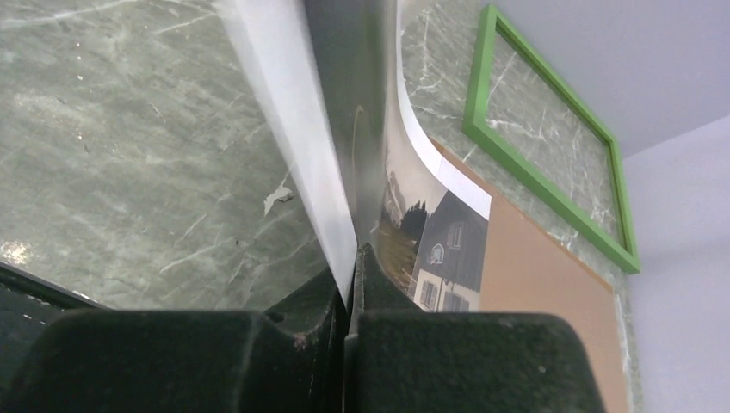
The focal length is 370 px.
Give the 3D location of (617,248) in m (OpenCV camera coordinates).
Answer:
(0.415, 0.073, 0.624)

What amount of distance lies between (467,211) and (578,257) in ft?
0.847

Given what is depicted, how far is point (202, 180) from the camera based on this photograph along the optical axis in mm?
269

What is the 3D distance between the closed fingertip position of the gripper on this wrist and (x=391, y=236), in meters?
0.199

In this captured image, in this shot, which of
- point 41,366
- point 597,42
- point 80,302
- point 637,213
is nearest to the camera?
point 41,366

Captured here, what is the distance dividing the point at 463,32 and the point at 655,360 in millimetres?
615

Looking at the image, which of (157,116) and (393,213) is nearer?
(157,116)

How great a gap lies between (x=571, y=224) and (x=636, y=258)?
188mm

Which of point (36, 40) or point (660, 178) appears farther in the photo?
point (660, 178)

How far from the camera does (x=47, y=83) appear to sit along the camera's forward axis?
23.2 cm

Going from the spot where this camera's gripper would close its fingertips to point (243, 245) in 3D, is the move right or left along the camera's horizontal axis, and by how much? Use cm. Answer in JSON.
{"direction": "left", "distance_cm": 8.7}

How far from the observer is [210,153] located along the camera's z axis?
28.0cm

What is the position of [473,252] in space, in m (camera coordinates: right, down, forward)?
(0.114, 0.053, 0.417)

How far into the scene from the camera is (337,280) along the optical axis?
0.103 meters

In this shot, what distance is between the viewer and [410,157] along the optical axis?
1.296 ft

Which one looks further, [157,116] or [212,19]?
[212,19]

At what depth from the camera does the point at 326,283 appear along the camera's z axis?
10.6 centimetres

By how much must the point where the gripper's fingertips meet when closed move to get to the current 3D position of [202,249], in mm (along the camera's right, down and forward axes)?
(-109, 12, 103)

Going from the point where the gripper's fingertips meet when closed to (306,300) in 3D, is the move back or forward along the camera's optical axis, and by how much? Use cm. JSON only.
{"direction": "back", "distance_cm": 6.2}

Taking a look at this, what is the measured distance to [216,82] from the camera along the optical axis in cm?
30.4

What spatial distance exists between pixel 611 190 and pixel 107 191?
2.746 ft

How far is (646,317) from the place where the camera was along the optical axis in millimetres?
640

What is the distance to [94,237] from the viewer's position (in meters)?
0.218

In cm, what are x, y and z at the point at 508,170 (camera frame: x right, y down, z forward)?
(19.4, -4.8, 53.1)

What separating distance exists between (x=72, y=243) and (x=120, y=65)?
0.430ft

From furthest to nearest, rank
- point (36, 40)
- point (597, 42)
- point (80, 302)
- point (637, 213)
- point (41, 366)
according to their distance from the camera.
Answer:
point (637, 213) > point (597, 42) > point (36, 40) > point (80, 302) > point (41, 366)

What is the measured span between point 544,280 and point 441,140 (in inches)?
8.86
